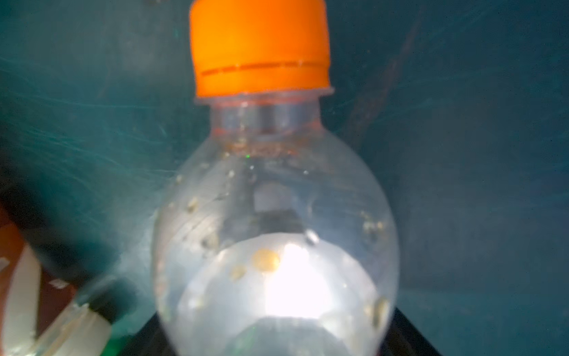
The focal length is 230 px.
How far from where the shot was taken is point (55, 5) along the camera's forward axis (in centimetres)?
7.7

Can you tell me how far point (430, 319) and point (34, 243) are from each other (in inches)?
7.82

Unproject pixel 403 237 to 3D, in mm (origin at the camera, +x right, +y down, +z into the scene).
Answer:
(47, 22, 97)

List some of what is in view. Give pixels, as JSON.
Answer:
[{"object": "clear orange-capped bottle", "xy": [271, 226]}]

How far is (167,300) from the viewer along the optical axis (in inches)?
2.52

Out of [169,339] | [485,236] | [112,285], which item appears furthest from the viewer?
[112,285]

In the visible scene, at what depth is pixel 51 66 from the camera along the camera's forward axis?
0.084 metres

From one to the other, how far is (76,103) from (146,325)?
0.086m

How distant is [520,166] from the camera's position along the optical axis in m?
0.084

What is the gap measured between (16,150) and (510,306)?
0.225m

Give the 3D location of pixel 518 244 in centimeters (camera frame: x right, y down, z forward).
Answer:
(8.8, 2.3, 9.4)

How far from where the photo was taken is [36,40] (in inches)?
3.21

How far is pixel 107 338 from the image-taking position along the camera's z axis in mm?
119

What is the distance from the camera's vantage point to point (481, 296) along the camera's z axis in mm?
102

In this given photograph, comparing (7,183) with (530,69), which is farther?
(7,183)

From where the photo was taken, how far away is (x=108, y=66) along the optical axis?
0.272 ft

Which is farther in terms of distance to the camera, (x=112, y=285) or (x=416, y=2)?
(x=112, y=285)

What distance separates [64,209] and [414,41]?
0.163 metres
